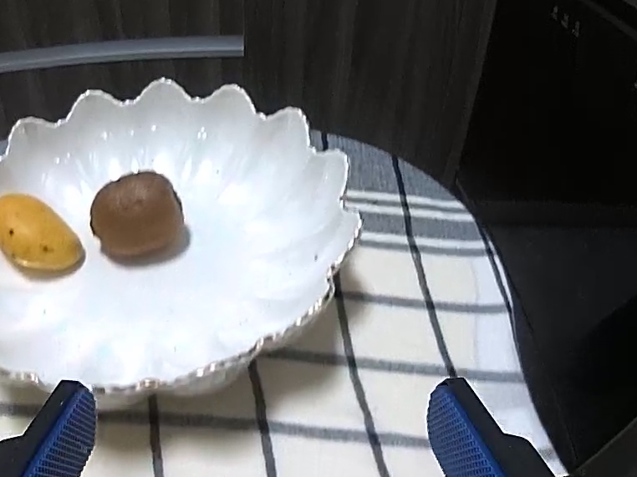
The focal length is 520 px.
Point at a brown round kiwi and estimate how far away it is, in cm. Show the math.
Pixel: (135, 211)
Edge pixels: (92, 230), (179, 201)
Size in the image = √((179 - 92)² + (230 - 201)²) = 92 px
Real size ≈ 6.4 cm
Distance from the camera = focal length · real size / size in the image = 520 · 6.4 / 92 = 36.2 cm
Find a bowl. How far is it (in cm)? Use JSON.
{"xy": [180, 321], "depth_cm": 32.3}
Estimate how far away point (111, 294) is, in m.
0.337
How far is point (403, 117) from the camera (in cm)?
89.6
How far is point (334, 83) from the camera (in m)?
0.847
